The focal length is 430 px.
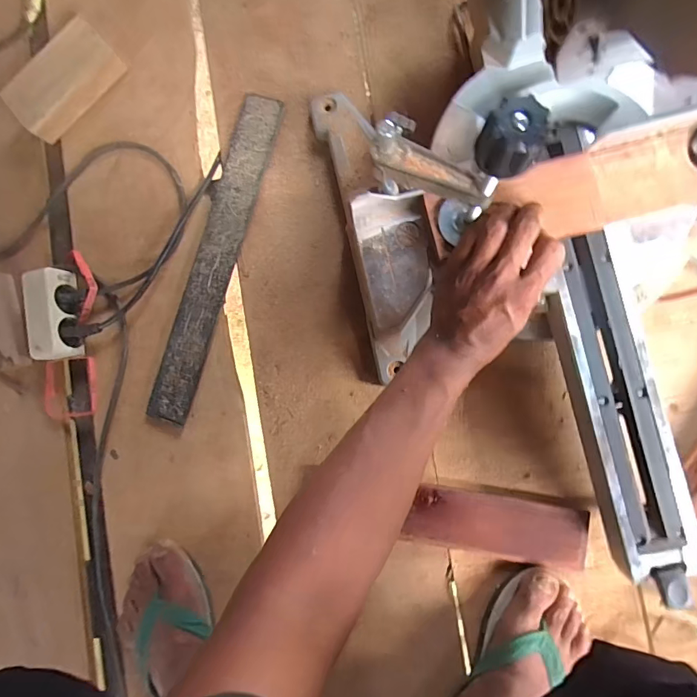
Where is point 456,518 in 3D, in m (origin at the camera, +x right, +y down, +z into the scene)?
(0.118, 0.186, 0.464)

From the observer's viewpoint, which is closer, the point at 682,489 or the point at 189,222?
the point at 682,489

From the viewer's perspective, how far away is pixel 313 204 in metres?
0.516

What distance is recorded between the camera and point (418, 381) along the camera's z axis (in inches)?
14.22

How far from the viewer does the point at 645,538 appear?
393mm

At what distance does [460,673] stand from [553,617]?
0.131 meters

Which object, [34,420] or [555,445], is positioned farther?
[34,420]

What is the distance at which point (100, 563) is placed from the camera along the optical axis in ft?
1.771

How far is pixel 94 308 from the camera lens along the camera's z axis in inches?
20.70

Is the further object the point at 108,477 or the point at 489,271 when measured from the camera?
the point at 108,477

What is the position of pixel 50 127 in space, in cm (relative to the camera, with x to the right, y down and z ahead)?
(-36.6, -27.1, 52.4)

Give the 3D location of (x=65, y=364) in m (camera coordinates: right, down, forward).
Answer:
(-0.367, 0.021, 0.553)

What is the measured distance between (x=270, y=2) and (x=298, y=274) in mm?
350

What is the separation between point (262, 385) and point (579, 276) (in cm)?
35.8

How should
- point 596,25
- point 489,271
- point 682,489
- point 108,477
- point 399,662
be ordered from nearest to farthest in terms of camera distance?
1. point 596,25
2. point 489,271
3. point 682,489
4. point 399,662
5. point 108,477

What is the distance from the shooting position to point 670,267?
1.389ft

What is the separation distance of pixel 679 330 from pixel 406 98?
406mm

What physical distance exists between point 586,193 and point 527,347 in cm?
16.5

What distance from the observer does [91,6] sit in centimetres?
54.0

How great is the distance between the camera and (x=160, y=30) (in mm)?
537

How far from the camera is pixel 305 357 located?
1.664 ft

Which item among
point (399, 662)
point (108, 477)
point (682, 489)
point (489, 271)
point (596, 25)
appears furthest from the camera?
point (108, 477)

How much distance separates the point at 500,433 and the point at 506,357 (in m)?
0.085
